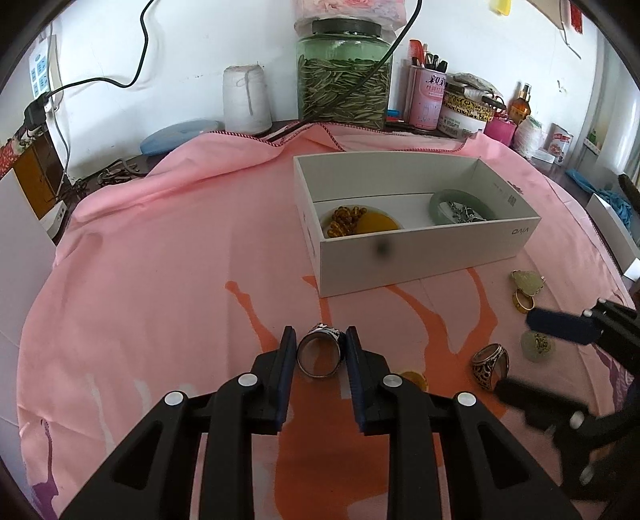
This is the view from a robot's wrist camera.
Need depth of the white box near column 420, row 256 from the camera.
13.6 centimetres
From the camera's point of view, is the point at column 443, row 348 more than 6 centimetres away? Answer yes or no.
Yes
Estimate the depth separation of the point at column 333, row 109 relative to the point at column 273, row 295.
10.4 centimetres
I need to know: is the pink cloth near column 160, row 260 nearer the camera than the point at column 116, row 307 is? Answer yes or no.
No
